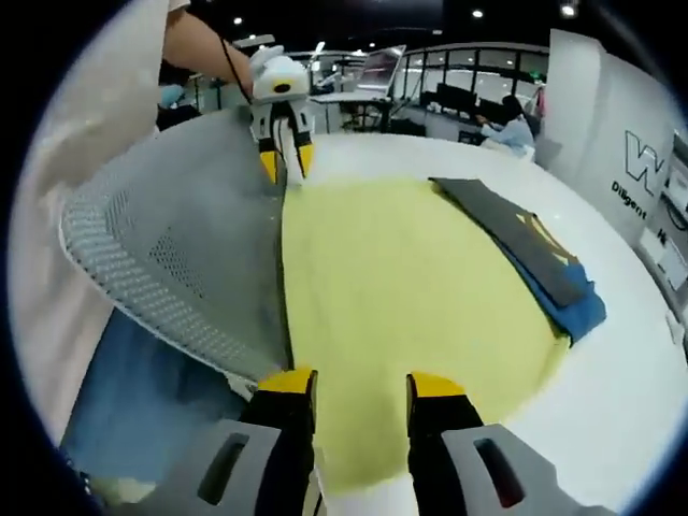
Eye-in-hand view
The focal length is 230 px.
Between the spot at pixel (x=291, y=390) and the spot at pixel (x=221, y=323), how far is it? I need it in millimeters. 68 millimeters.
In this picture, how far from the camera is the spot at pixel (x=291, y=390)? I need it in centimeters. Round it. 8 centimeters.
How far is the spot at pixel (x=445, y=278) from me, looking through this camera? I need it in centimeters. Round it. 21 centimeters.
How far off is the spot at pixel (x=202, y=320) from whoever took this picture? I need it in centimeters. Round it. 10 centimeters.
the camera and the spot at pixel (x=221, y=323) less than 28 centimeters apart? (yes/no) Yes.
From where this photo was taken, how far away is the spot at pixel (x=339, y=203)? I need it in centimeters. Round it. 30 centimeters.
